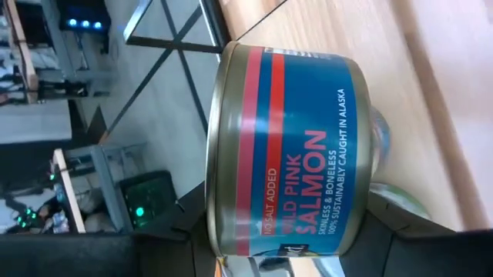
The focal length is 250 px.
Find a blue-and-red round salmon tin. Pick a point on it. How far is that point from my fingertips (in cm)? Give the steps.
Where the fingertips would meet: at (271, 184), depth ≈ 11.0 cm
Blue-and-red round salmon tin: at (289, 146), depth ≈ 6.7 cm
Forward = object depth − fingertip depth = 6.7 − 11.0 = -4.3 cm
Right of the fingertips ≈ 0.1 cm
Down from the fingertips ≈ -1.8 cm
Distance = √(forward² + right² + down²) = √((-4.3)² + 0.1² + (-1.8)²) = 4.7 cm
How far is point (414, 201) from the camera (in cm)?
20.9
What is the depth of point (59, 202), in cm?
234.8
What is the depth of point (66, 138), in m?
3.524
